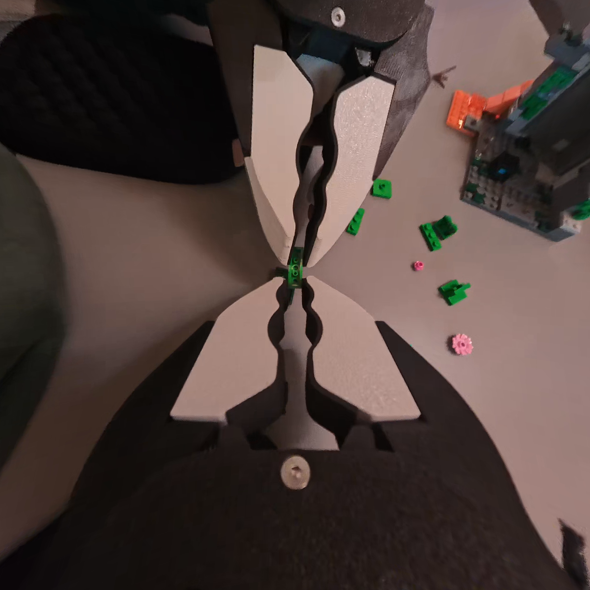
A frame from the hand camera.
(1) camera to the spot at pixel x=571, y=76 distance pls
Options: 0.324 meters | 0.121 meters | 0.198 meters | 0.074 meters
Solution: 0.198 meters
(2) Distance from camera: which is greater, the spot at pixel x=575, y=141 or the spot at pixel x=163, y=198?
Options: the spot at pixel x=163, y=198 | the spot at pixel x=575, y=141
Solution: the spot at pixel x=575, y=141
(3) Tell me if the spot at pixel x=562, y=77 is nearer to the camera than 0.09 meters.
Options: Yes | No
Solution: No
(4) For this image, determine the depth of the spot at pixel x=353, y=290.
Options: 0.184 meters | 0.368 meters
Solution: 0.184 meters
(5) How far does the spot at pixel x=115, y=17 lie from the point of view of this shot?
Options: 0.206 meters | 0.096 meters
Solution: 0.206 meters
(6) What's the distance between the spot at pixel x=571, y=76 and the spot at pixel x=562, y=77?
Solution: 0.006 meters.
